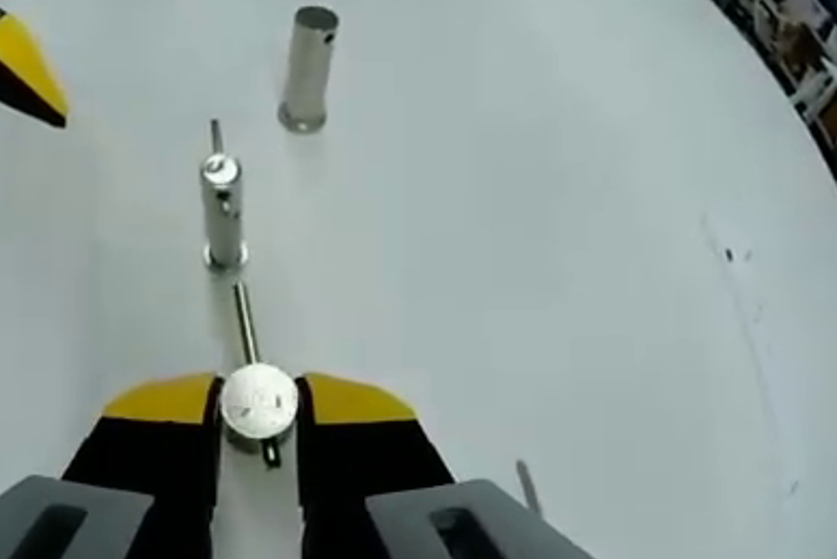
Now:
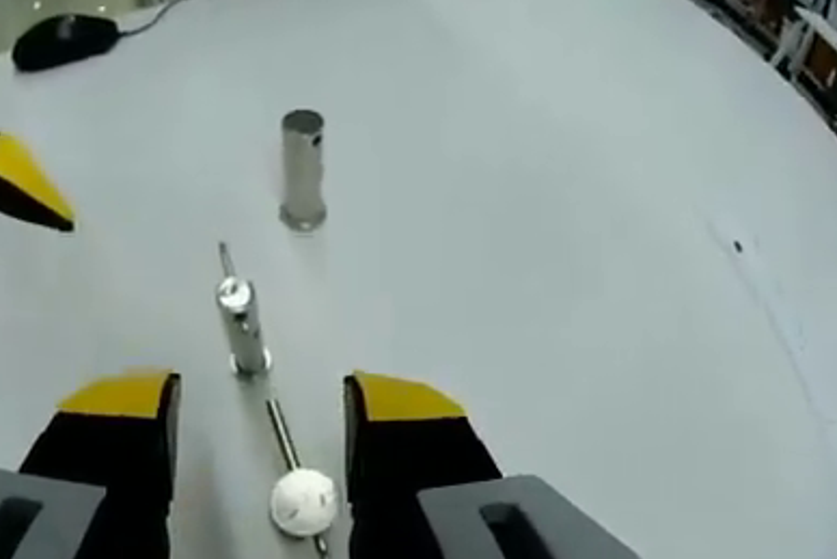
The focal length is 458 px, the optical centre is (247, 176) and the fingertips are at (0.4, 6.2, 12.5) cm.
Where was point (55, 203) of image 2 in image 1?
[49, 95]
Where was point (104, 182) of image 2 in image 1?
[104, 70]
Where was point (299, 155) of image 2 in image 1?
[308, 52]
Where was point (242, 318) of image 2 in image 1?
[225, 197]
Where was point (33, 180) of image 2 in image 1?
[30, 65]
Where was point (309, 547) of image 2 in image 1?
[257, 455]
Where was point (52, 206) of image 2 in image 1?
[46, 97]
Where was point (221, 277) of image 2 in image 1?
[208, 153]
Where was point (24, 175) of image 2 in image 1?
[21, 60]
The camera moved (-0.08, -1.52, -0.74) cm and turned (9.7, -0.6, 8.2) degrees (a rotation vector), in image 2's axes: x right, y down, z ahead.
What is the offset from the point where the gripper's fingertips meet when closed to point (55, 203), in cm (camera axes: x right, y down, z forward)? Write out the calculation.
Same point in image 1: (49, 95)
Lens distortion: too large to triangulate
Estimated depth ≈ 16.6 cm
Right of the camera ≈ -7.4 cm
Down from the camera ≈ 1.1 cm
Offset = (right, down, depth) − fingertips = (-7.4, 1.1, 16.6) − (0.4, 6.2, 12.5) = (-7.8, -5.1, 4.1) cm
Would closing now pinch that exact spot? no
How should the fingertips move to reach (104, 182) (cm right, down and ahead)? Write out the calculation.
Same point in image 1: (104, 70)
Lens distortion: too large to triangulate
Estimated depth ≈ 28.3 cm
Right of the camera ≈ -9.1 cm
Down from the camera ≈ 0.4 cm
Offset = (right, down, depth) − fingertips = (-9.1, 0.4, 28.3) − (0.4, 6.2, 12.5) = (-9.5, -5.8, 15.8) cm
Would closing now pinch that exact spot? no
